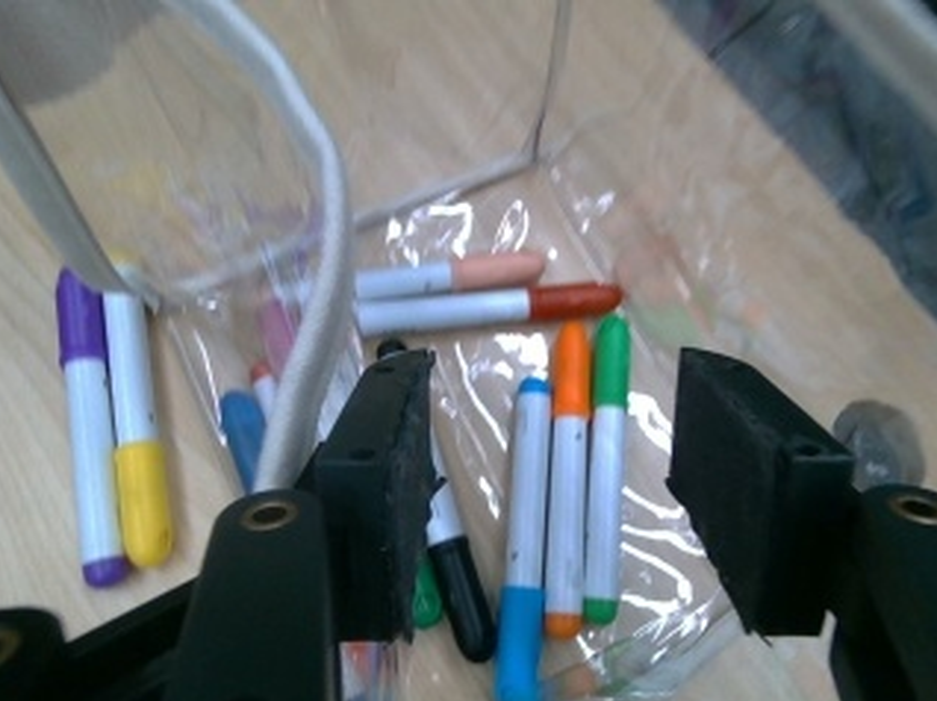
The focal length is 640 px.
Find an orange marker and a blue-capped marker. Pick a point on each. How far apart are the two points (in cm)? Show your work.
Orange marker: pixel (573, 351), depth: about 28.6 cm
Blue-capped marker: pixel (534, 407), depth: about 27.6 cm
Offset in the image plane: about 3.0 cm
Depth offset = 28.6 - 27.6 = 1.0 cm
Total distance = sqrt(offset in the image plane^2 + depth offset^2) = sqrt(3.0^2 + 1.0^2) = 3.2 cm
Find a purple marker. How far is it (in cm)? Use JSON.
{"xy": [81, 325], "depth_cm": 26.0}
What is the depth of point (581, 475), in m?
0.27
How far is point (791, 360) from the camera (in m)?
0.32
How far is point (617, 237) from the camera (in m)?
0.33
